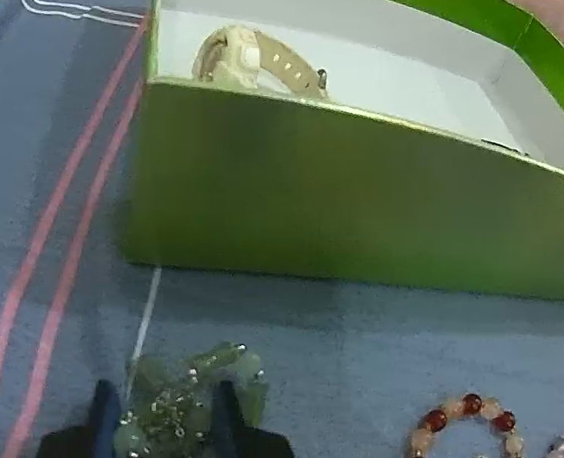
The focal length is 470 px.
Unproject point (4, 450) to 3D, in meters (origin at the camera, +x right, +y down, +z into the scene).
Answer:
(-0.071, 0.059, 0.099)

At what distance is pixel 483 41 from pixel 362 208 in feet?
0.855

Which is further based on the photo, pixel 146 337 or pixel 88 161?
pixel 88 161

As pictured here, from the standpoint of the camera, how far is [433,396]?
15.5 centimetres

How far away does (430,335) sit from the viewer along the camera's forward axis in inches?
6.74

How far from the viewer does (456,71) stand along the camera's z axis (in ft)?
1.095

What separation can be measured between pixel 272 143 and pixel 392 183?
38 mm

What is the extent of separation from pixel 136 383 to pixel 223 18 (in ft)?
0.776

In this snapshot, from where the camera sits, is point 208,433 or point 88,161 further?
point 88,161

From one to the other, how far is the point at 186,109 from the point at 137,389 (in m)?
0.076

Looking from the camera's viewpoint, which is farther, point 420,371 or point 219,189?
point 420,371

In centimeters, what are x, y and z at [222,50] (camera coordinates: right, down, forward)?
(-2.0, -7.1, 17.8)

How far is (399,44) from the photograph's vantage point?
1.024 feet

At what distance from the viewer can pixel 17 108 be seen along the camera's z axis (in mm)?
180

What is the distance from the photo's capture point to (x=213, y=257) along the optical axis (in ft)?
0.491

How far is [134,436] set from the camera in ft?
0.353

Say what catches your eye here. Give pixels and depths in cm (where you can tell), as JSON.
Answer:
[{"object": "cream-coloured watch", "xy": [257, 60], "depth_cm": 17.8}, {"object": "green stone bracelet", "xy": [189, 401]}]

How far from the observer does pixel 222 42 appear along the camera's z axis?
0.182 meters
